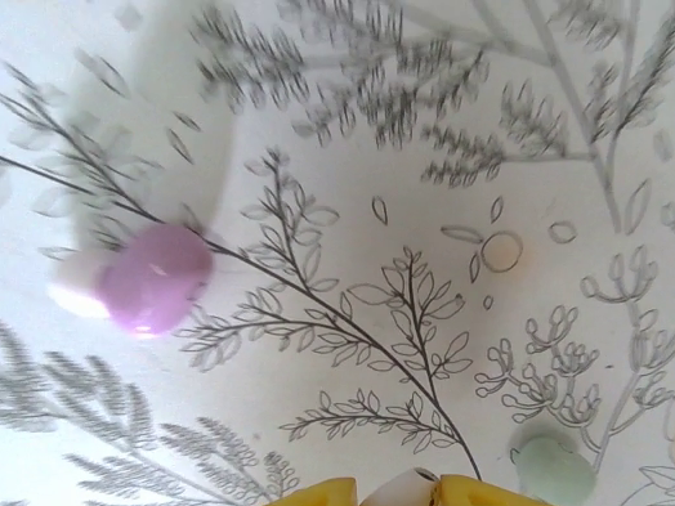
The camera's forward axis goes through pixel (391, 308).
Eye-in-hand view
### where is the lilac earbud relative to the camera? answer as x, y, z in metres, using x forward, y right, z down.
(0.083, -0.039, -0.005)

